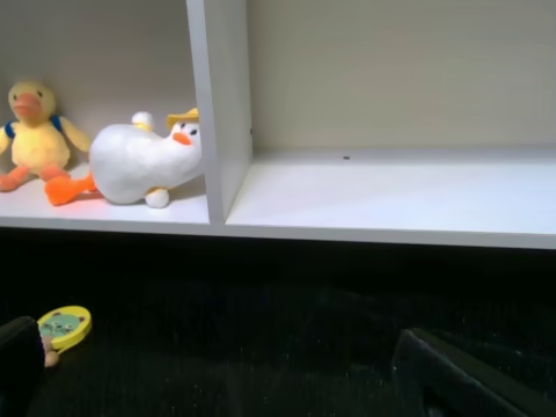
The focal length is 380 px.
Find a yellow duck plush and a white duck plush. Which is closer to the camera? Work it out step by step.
Yellow duck plush: pixel (33, 133), depth ≈ 43.4 cm
White duck plush: pixel (143, 162), depth ≈ 33.1 cm
Compare the depths: 33.1 < 43.4
Answer: white duck plush
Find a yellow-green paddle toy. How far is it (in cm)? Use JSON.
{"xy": [64, 328], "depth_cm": 33.5}
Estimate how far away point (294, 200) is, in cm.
34.5
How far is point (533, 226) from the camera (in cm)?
27.1
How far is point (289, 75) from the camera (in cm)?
43.5
